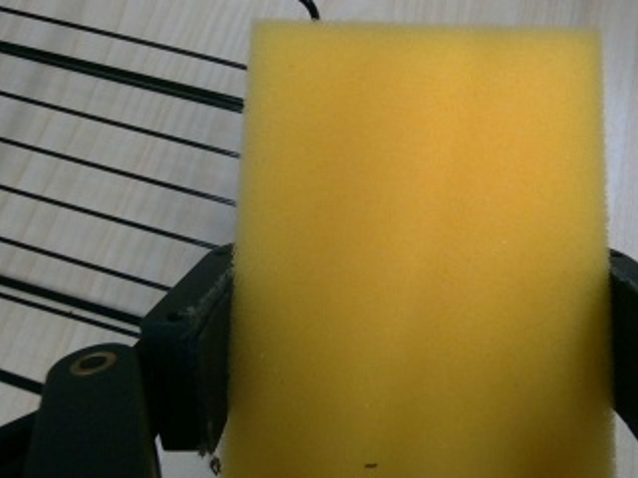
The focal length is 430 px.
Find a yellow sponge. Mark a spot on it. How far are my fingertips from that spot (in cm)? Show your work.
Where the fingertips would meet: at (409, 267), depth ≈ 11.4 cm
Yellow sponge: at (421, 367), depth ≈ 7.3 cm
Ahead = object depth - fingertip depth = 7.3 - 11.4 = -4.1 cm
Right of the fingertips ≈ -0.1 cm
Down from the fingertips ≈ 1.4 cm
Straight-line distance = √(ahead² + right² + down²) = √((-4.1)² + (-0.1)² + 1.4²) = 4.3 cm
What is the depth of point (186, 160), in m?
0.195
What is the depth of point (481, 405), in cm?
7.3
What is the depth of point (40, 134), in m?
0.199
